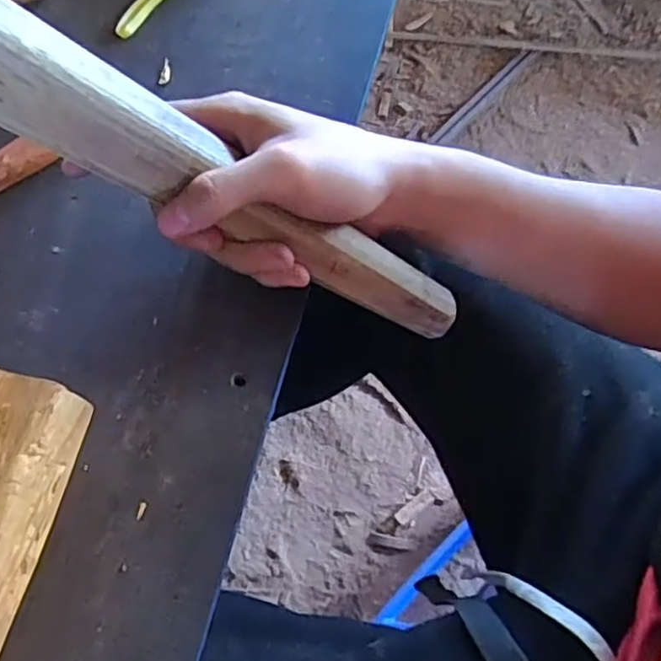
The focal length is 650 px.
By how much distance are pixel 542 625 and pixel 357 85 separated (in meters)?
0.37

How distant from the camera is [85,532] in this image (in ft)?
0.97

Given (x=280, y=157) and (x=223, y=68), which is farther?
(x=223, y=68)

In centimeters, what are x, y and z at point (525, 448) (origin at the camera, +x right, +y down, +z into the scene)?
(14.3, 8.4, 52.7)

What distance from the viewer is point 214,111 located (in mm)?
295

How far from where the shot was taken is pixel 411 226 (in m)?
0.34

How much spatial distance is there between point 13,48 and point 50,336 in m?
0.15

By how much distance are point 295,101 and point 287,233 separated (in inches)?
5.08

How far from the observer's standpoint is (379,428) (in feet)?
3.55

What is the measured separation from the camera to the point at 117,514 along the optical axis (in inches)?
11.78

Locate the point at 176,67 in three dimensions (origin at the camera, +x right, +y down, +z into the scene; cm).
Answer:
(-9.9, -16.9, 39.2)

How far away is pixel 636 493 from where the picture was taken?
1.627 feet

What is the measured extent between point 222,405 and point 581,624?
27.3cm

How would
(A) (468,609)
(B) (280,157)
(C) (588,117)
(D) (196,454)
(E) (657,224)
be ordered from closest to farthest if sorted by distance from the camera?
(B) (280,157), (D) (196,454), (E) (657,224), (A) (468,609), (C) (588,117)

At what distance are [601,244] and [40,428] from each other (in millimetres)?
298

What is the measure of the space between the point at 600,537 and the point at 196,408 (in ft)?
1.06

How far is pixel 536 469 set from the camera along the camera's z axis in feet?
1.72

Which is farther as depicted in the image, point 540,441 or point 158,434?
point 540,441

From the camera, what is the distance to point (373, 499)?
103.8 cm

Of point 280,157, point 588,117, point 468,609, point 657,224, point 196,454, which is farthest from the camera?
point 588,117

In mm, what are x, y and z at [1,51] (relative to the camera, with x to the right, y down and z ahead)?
(-130, -110, 234)

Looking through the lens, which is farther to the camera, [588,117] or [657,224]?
[588,117]

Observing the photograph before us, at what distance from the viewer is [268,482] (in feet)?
3.40
